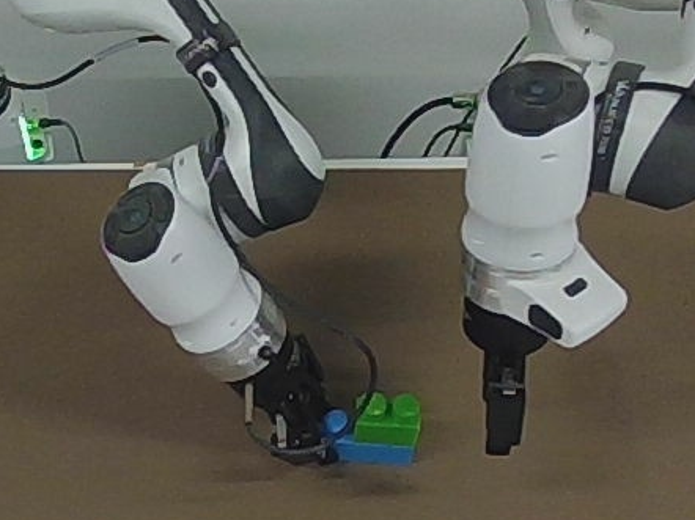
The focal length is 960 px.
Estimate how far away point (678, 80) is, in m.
0.70
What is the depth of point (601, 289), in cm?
73.0
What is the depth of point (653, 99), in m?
0.70
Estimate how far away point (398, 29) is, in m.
1.84
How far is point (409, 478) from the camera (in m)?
0.99
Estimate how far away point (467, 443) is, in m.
1.01
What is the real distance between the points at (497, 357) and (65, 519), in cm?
44.9
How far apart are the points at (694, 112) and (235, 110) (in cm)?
35.0
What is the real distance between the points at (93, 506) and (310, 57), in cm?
120.5
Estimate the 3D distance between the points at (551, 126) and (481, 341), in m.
0.21
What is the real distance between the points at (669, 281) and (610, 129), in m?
0.49
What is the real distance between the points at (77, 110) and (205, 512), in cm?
123.5
